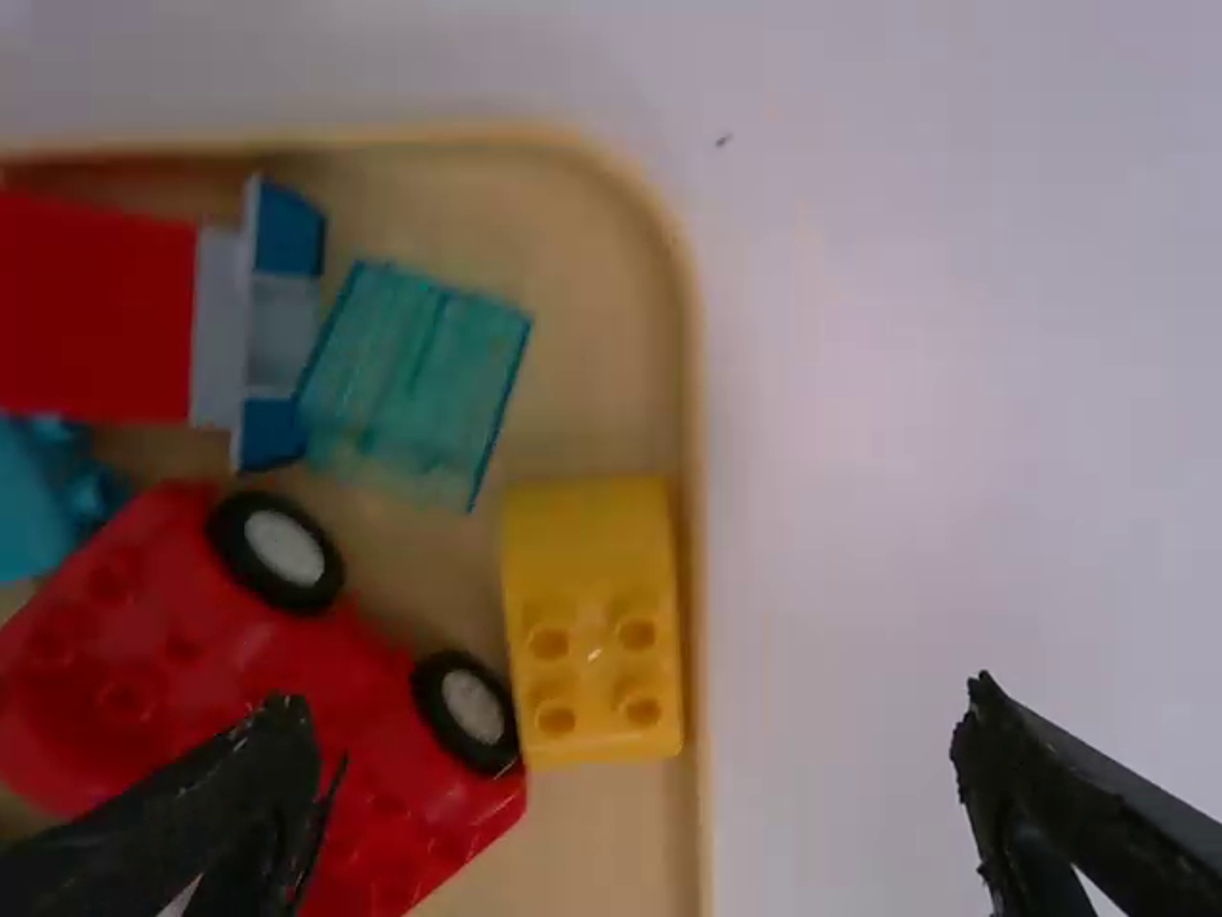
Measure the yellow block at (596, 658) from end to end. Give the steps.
True size ≈ 5.7 cm
Opposite edges: (583, 480), (605, 762)
Size in the image = √((605 - 583)² + (762 - 480)²) = 283 px
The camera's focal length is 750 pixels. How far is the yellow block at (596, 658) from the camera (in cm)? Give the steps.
Distance = focal length · true size / size in the image = 750 · 5.7 / 283 = 15.1 cm
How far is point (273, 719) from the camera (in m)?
0.085
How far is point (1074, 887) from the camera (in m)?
0.080
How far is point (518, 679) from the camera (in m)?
0.142
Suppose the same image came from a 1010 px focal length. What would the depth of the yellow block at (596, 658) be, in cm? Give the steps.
Distance = focal length · true size / size in the image = 1010 · 5.7 / 283 = 20.3 cm
